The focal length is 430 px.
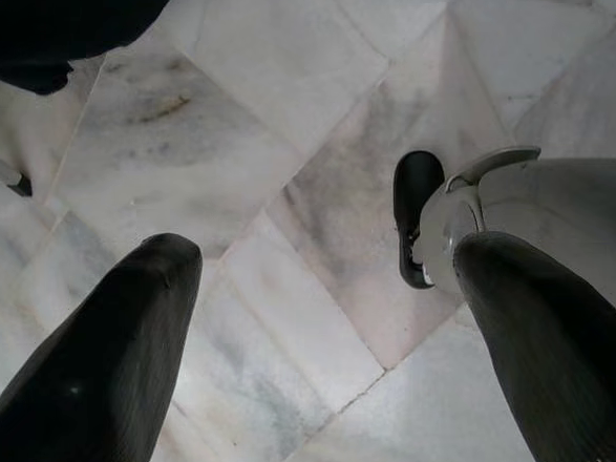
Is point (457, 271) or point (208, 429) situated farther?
point (208, 429)

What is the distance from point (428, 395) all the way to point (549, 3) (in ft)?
1.856

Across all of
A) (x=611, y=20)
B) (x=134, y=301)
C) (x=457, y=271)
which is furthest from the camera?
(x=611, y=20)

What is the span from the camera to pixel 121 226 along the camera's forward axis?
677 mm

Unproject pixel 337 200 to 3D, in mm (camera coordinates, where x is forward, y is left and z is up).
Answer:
(618, -43, 45)

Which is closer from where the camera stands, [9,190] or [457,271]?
[457,271]

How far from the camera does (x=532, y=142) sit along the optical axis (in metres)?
0.569

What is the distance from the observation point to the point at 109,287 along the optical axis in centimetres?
7.1

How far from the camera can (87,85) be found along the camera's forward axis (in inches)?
25.34

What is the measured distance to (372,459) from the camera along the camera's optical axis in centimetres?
68.2

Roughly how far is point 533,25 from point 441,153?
0.646 feet

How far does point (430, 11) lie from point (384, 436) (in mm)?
627

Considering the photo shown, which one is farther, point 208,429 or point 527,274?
point 208,429

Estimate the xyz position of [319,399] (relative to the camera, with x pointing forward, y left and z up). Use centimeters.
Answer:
(67.6, -1.8, -26.6)

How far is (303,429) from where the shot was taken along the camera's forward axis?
690 millimetres

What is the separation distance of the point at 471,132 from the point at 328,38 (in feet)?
0.771

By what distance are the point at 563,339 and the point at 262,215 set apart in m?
0.585

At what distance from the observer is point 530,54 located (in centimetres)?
54.9

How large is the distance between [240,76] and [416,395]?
543 millimetres

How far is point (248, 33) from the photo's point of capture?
595 millimetres

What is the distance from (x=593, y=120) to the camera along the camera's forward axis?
1.818 feet

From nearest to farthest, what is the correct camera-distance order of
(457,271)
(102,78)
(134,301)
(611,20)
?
(134,301) → (457,271) → (611,20) → (102,78)

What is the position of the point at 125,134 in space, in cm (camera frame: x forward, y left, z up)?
(64.9, 28.1, 14.8)
